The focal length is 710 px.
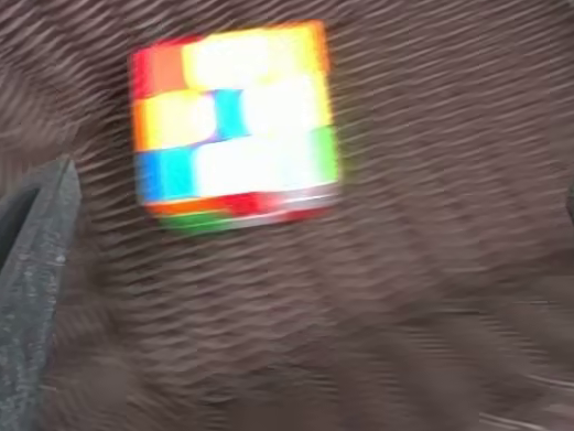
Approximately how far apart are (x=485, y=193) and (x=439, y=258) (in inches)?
1.32

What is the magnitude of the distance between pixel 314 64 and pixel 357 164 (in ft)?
0.215

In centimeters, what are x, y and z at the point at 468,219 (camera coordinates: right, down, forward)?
(7.5, 0.2, 29.6)

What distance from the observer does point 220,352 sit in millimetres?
288

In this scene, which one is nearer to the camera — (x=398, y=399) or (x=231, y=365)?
(x=398, y=399)

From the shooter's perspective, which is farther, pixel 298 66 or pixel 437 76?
pixel 437 76

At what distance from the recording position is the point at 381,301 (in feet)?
0.954

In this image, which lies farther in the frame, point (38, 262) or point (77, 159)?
point (77, 159)

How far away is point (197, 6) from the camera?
0.264m

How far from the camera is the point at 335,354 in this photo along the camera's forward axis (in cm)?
27.8

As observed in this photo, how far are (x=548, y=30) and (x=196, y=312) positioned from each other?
0.190 m

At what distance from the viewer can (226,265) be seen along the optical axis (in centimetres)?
29.3

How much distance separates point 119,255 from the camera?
294 millimetres

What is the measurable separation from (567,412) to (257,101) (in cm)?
13.4

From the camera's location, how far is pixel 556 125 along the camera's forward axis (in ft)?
0.984

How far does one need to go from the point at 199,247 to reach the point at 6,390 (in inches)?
8.22

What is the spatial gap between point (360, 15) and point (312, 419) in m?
0.171

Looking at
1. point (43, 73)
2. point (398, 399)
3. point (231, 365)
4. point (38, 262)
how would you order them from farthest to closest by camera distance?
point (231, 365) > point (43, 73) > point (398, 399) > point (38, 262)

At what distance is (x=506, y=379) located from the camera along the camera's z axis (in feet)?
0.712

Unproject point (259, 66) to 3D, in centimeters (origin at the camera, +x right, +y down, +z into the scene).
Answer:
(-1.0, -5.1, 24.2)

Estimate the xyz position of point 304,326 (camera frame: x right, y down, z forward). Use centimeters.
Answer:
(0.7, 4.5, 28.9)

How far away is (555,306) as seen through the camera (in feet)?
0.822

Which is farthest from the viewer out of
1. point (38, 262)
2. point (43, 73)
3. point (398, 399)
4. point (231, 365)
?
point (231, 365)
